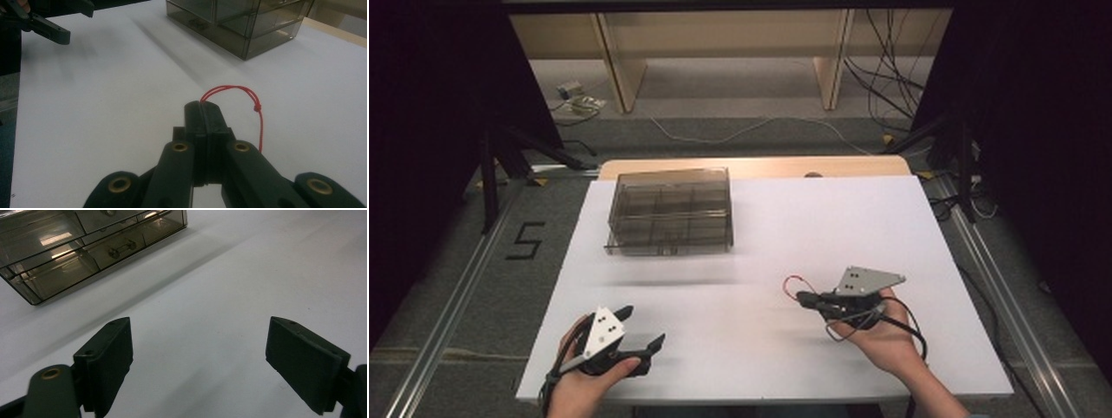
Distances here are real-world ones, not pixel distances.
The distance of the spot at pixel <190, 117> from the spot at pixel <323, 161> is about 6 inches.
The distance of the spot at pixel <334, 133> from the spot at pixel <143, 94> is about 9 inches.
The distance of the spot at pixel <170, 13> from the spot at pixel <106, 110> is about 11 inches.
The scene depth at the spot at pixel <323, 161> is 7 inches.
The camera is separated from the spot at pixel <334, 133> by 8 inches.
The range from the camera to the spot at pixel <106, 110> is 9 inches.
